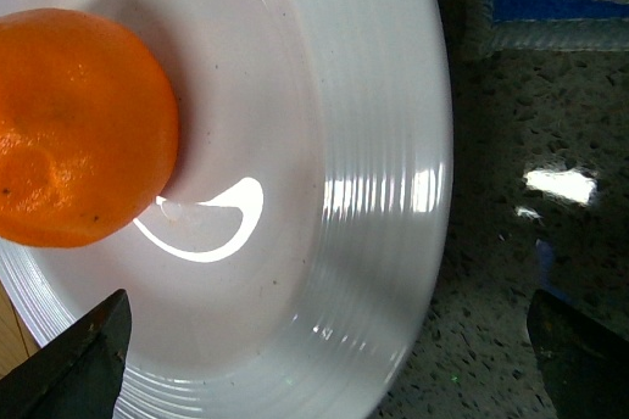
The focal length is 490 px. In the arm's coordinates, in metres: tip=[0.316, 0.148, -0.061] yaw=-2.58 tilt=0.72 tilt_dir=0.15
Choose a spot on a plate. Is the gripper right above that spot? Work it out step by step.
Plate: at (377, 249)
Going straight down, the gripper lands at: (348, 283)
Error right in the picture ≈ 0.006 m
Error up in the picture ≈ 0.010 m
Picture right, in the arm's axes = (cos(yaw), sin(yaw)) = (cos(-2.58), sin(-2.58)) = (-0.846, -0.533)
Picture up, in the arm's axes = (-sin(yaw), cos(yaw)) = (0.533, -0.846)
Move = error right × picture right + error up × picture up = 0.006 × (-0.846, -0.533) + 0.010 × (0.533, -0.846) = (0.000, -0.012) m
Goal = tip + move = (0.316, 0.148) + (0.000, -0.012) = (0.316, 0.136) m
Distance to move = √(0.000² + (-0.012)²) = 0.012 m
Lined up (within 0.02 m)? 0.012 < 0.02, so yes
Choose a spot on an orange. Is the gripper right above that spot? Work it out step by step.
Orange: at (55, 128)
Going straight down, the gripper lands at: (348, 283)
Error right in the picture ≈ -0.074 m
Error up in the picture ≈ 0.030 m
Picture right, in the arm's axes = (cos(yaw), sin(yaw)) = (cos(-2.58), sin(-2.58)) = (-0.846, -0.533)
Picture up, in the arm's axes = (-sin(yaw), cos(yaw)) = (0.533, -0.846)
Move = error right × picture right + error up × picture up = -0.074 × (-0.846, -0.533) + 0.030 × (0.533, -0.846) = (0.079, 0.014) m
Goal = tip + move = (0.316, 0.148) + (0.079, 0.014) = (0.395, 0.162) m
Distance to move = √(0.079² + 0.014²) = 0.080 m
Lined up (within 0.02 m)? 0.080 ≥ 0.02, so no
